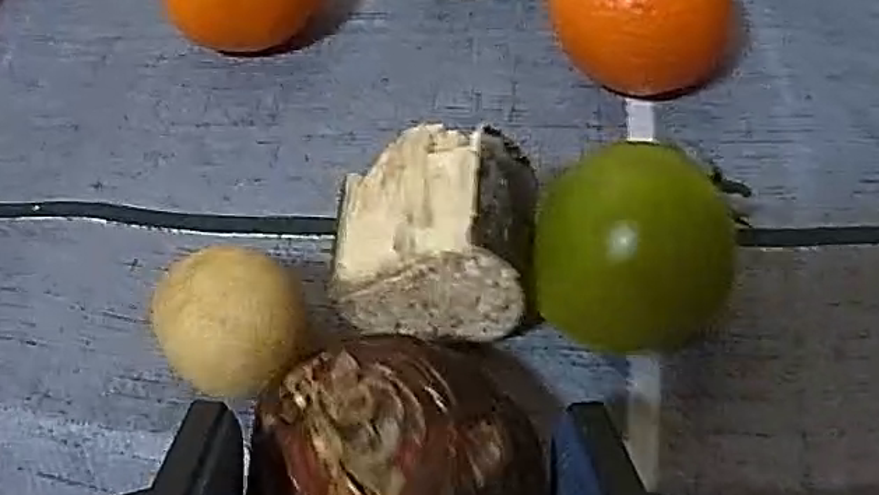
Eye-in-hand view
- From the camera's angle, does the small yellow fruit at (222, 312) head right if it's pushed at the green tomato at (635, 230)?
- yes
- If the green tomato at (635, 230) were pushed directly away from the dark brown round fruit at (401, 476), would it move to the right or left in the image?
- right
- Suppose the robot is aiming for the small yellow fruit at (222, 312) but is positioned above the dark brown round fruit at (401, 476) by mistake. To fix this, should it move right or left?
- left
